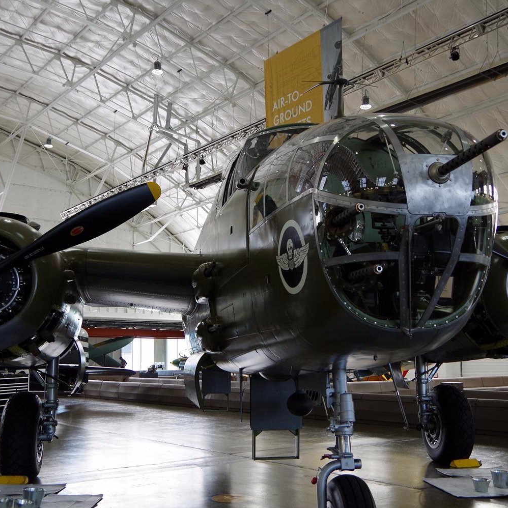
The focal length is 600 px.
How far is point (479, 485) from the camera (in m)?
6.336
